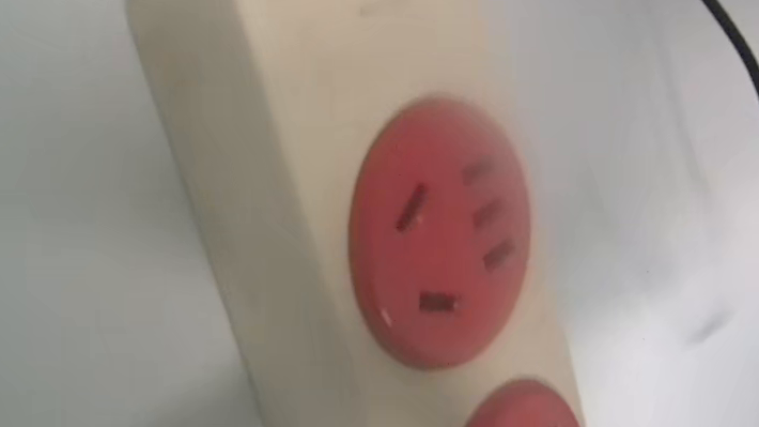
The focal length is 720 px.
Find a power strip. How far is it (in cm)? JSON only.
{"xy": [308, 23], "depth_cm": 8.8}
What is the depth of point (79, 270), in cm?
9.8
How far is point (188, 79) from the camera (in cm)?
9.5
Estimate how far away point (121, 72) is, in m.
0.10
